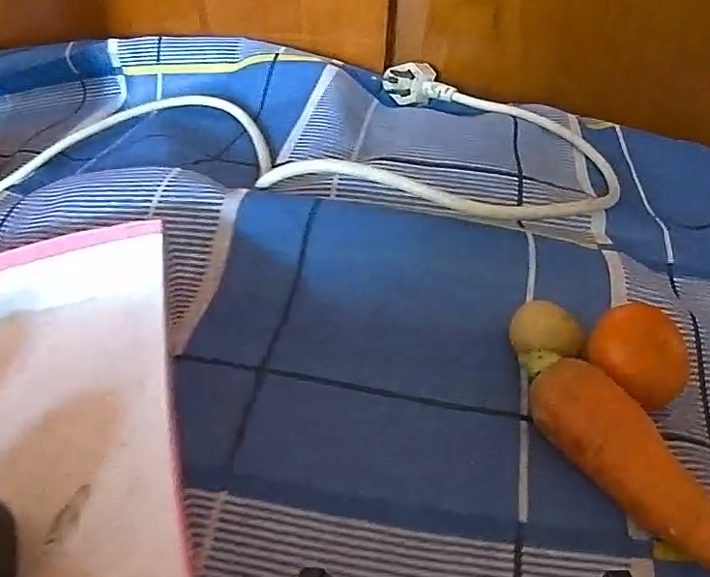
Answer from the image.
Which sits closer to the camera, pixel 53,348 or pixel 220,273, in this frame? Format: JSON
Answer: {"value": "pixel 53,348"}
Tell me how far into the scene pixel 614,285 sits, measured from the camera. Answer in mm. No need to be exact. Format: JSON
Answer: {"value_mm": 243}
what is distance of pixel 15,276 to the camera
Answer in mm. No need to be exact. Format: JSON
Answer: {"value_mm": 224}
